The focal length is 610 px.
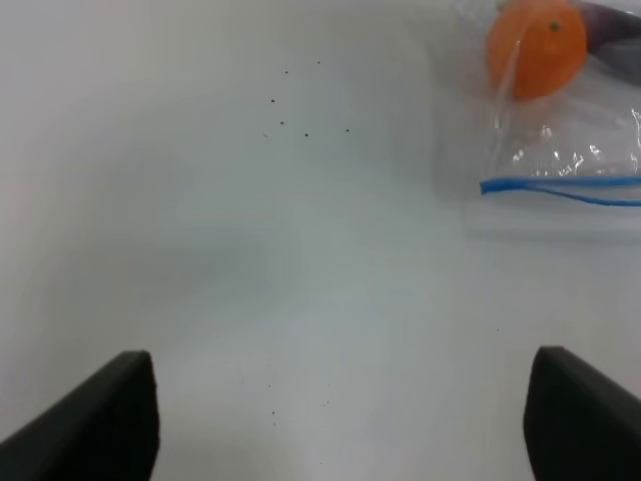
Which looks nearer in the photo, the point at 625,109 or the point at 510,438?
the point at 510,438

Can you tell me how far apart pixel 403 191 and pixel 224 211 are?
0.412 feet

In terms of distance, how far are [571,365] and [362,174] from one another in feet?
1.091

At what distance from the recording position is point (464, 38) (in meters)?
0.529

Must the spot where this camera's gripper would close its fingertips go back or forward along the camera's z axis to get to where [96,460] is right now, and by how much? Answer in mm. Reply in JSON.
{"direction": "back", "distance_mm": 28}

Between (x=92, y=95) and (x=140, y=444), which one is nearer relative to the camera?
(x=140, y=444)

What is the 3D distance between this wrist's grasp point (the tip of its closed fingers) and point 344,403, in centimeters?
22.9

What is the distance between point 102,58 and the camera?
47.4 cm

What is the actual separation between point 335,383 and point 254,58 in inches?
10.87

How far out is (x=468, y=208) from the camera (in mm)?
427

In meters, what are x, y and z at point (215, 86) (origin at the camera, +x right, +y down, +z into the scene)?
(-0.085, -0.121, 0.469)

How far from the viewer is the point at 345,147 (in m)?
0.447

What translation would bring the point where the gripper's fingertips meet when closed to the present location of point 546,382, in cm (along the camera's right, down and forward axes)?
(3.7, -0.5, -1.0)

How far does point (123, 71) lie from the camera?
0.469 metres

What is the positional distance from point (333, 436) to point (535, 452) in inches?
8.98

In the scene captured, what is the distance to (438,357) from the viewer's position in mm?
365

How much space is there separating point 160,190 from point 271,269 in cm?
9.6

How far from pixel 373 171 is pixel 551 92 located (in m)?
0.171

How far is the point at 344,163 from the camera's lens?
43.9 centimetres

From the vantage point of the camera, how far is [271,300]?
375 millimetres

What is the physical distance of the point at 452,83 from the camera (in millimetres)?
497

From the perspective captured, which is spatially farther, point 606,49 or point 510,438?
point 606,49

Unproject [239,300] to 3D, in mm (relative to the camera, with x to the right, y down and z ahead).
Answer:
(-53, 35, 373)

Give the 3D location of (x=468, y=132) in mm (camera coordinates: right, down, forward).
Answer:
(109, -85, 468)

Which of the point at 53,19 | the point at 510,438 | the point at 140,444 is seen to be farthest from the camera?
the point at 53,19

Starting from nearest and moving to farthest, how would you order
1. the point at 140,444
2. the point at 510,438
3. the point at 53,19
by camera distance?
1. the point at 140,444
2. the point at 510,438
3. the point at 53,19

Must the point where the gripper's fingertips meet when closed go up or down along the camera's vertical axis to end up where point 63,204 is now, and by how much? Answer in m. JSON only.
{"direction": "up", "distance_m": 0.055}
